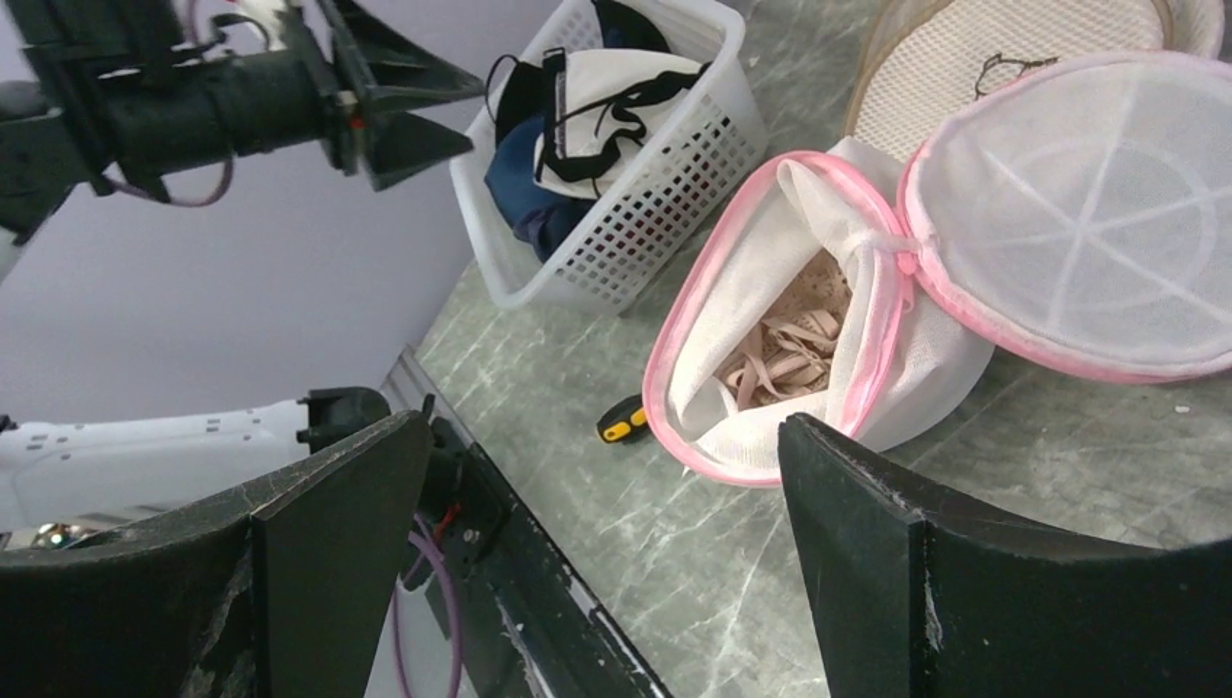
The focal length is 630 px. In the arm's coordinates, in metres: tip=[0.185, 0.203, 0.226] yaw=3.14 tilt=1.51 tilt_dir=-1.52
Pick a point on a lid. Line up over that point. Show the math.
Lid: pixel (1067, 188)
Where the gripper would land: (955, 594)
Offset right in the image ≈ 0.109 m
Offset up in the image ≈ 0.159 m
Image right, in the arm's axes = (cos(yaw), sin(yaw)) = (cos(3.14), sin(3.14)) = (-1.000, 0.002)
Image up, in the arm's axes = (-sin(yaw), cos(yaw)) = (-0.002, -1.000)
Move = offset right × image right + offset up × image up = 0.109 × (-1.000, 0.002) + 0.159 × (-0.002, -1.000) = (-0.109, -0.159) m
Goal = tip + move = (0.185, 0.203) + (-0.109, -0.159) = (0.076, 0.044) m
Distance to move = √((-0.109)² + (-0.159)²) = 0.193 m
Lined up before moving (within 0.02 m)? 0.193 ≥ 0.02, so no
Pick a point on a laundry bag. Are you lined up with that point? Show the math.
Laundry bag: pixel (1045, 250)
Where the gripper would land: (955, 594)
Offset right in the image ≈ 0.090 m
Offset up in the image ≈ 0.132 m
Image right, in the arm's axes = (cos(yaw), sin(yaw)) = (cos(3.14), sin(3.14)) = (-1.000, 0.002)
Image up, in the arm's axes = (-sin(yaw), cos(yaw)) = (-0.002, -1.000)
Move = offset right × image right + offset up × image up = 0.090 × (-1.000, 0.002) + 0.132 × (-0.002, -1.000) = (-0.090, -0.132) m
Goal = tip + move = (0.185, 0.203) + (-0.090, -0.132) = (0.095, 0.071) m
Distance to move = √((-0.090)² + (-0.132)²) = 0.160 m
Lined up (within 0.02 m)? 0.160 ≥ 0.02, so no
